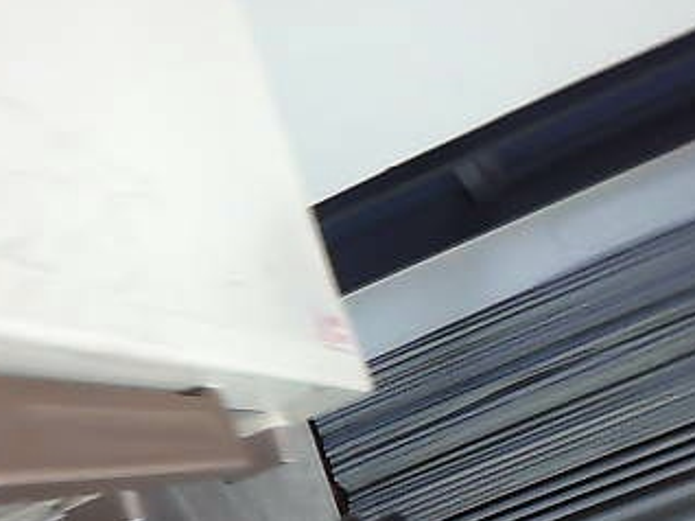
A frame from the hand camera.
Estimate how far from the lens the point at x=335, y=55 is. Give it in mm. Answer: I'd say 1133 mm.
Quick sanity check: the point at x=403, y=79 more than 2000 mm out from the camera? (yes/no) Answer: no
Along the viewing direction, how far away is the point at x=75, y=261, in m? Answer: Roughly 0.223 m from the viewpoint.
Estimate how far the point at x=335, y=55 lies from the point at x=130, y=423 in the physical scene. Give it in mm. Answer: approx 930 mm
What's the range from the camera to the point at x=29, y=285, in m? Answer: The point at x=29, y=285 sits about 0.200 m away.
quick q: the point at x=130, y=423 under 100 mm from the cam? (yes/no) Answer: no
